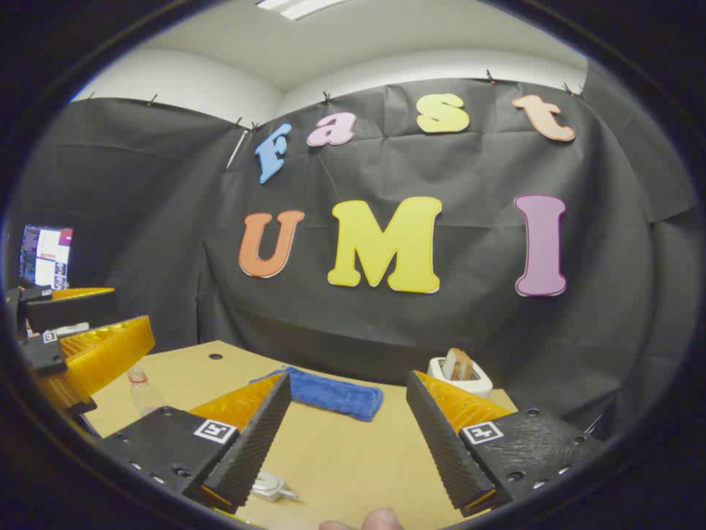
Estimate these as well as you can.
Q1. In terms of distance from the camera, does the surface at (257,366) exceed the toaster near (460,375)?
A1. Yes

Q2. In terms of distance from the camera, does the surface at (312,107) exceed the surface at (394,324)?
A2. Yes

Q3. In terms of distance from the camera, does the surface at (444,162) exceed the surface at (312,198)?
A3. No

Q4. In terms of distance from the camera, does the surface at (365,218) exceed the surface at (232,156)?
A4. No

